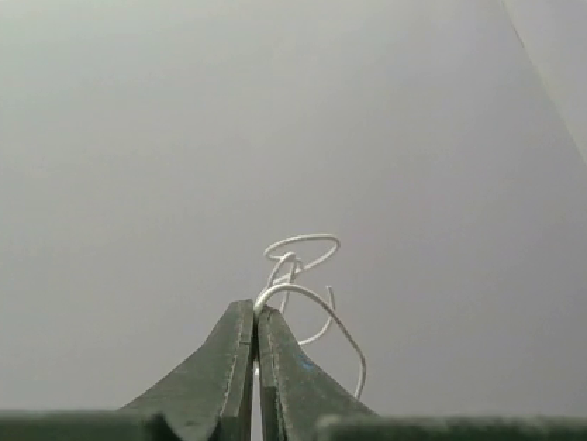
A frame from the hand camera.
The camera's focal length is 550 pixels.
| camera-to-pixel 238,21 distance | 0.631 metres |
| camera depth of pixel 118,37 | 0.586 metres |
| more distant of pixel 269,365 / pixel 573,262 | pixel 573,262 |
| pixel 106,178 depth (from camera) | 0.544 metres |
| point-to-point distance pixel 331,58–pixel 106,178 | 0.293 metres |
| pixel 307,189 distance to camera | 0.602 metres |
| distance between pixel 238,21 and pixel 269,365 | 0.592 metres |
